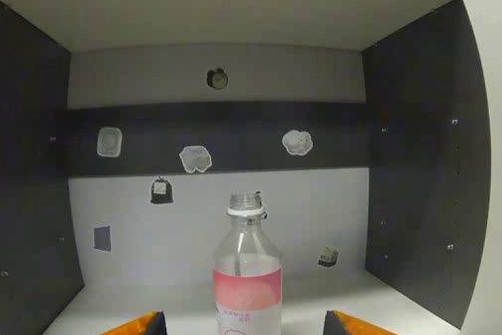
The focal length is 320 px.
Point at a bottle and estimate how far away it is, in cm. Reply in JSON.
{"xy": [249, 257], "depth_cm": 23.2}
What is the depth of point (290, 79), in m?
0.465
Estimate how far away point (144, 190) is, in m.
0.452
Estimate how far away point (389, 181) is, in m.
0.431
